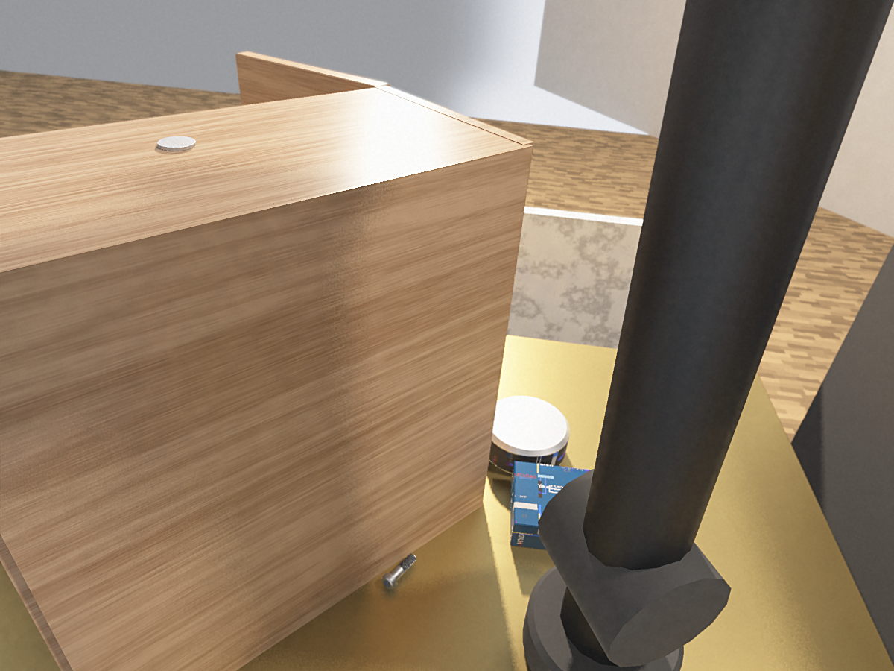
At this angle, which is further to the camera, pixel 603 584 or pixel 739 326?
pixel 603 584

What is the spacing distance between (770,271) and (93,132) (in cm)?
35.3

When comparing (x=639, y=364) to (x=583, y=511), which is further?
(x=583, y=511)

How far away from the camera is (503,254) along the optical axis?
41.3 cm

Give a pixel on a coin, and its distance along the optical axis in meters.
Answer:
(176,143), 0.339 meters

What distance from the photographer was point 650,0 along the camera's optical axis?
4.34 meters

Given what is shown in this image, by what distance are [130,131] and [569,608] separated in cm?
40.4

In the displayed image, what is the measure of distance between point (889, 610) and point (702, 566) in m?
0.41

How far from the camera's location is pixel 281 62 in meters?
0.52

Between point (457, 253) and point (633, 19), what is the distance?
4.88 m

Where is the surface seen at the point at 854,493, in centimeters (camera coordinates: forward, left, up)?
(69.2, -45.0, -17.5)

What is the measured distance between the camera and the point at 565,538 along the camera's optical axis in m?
0.40

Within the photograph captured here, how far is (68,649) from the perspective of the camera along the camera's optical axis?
1.069 feet

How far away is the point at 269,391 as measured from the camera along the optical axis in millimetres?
334

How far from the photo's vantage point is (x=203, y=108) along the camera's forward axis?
446.3 centimetres

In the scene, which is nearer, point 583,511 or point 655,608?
point 655,608

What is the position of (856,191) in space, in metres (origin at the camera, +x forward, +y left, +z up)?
(3.442, -2.248, 0.792)

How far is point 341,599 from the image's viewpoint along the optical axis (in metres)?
0.48
